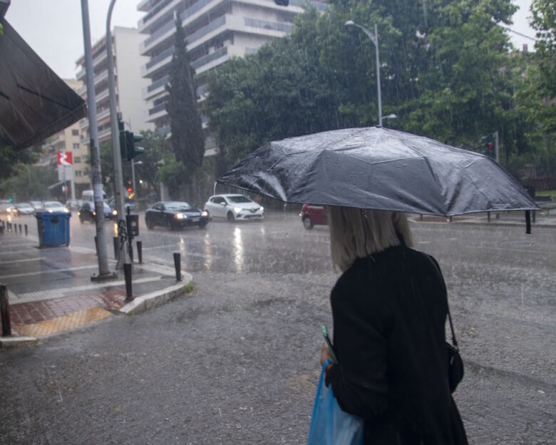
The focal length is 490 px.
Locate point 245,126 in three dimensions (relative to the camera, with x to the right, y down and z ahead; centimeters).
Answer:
(-243, -717, 3694)

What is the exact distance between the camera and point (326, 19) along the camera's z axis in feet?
101

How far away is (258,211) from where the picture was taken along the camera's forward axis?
2739 cm

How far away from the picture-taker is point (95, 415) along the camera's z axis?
13.5ft

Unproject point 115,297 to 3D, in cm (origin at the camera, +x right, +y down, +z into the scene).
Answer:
(-284, 131, 862)

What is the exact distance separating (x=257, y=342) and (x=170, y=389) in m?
1.55

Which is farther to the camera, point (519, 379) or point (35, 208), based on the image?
point (35, 208)

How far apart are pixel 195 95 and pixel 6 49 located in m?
38.5

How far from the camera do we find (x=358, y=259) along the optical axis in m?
1.86

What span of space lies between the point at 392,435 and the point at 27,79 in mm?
10617

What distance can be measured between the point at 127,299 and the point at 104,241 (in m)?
2.79

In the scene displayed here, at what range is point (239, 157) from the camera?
37.9 meters

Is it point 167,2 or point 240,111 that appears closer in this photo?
point 240,111

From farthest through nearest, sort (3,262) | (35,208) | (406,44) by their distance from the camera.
1. (35,208)
2. (406,44)
3. (3,262)

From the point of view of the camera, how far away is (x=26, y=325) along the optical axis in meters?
7.03

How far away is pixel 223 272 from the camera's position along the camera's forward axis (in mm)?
11508

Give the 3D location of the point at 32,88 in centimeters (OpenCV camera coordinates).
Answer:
(-508, -277, 1022)

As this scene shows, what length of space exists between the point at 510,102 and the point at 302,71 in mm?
13831

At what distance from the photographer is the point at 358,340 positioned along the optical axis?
1657 millimetres

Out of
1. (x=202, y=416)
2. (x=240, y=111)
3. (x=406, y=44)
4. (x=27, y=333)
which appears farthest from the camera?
(x=240, y=111)

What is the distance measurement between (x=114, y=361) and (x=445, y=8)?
27771 millimetres

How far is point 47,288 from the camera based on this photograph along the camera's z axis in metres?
9.66
